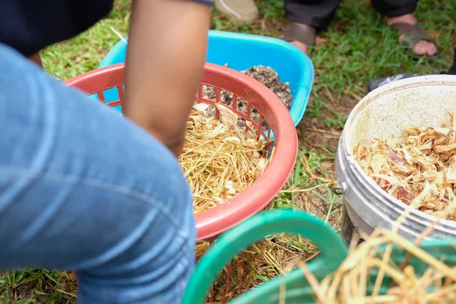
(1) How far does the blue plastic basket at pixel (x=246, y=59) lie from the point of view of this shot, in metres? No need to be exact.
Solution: Around 1.78m.
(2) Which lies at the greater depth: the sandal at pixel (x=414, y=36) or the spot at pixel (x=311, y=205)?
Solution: The sandal at pixel (x=414, y=36).
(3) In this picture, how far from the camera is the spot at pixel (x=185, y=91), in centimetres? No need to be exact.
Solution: Around 102cm.
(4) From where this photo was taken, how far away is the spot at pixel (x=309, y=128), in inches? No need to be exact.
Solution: Around 66in.
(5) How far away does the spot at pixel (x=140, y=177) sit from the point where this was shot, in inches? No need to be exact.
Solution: Around 36in.
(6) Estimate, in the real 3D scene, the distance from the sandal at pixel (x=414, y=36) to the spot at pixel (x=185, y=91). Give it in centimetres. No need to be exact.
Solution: Around 109cm.
